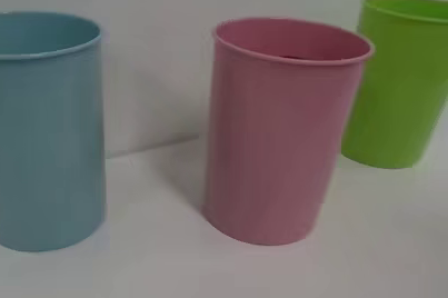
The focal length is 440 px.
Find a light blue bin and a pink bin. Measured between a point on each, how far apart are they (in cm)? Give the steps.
Light blue bin: at (26, 138), depth: about 40.9 cm
Pink bin: at (282, 131), depth: about 42.5 cm
Difference across the image: about 24.5 cm
Depth difference = 42.5 - 40.9 = 1.6 cm
Straight-line distance = sqrt(difference across the image^2 + depth difference^2) = sqrt(24.5^2 + 1.6^2) = 24.6 cm
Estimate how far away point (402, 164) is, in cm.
67.4
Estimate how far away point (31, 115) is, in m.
0.40
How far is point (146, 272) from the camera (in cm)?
47.2
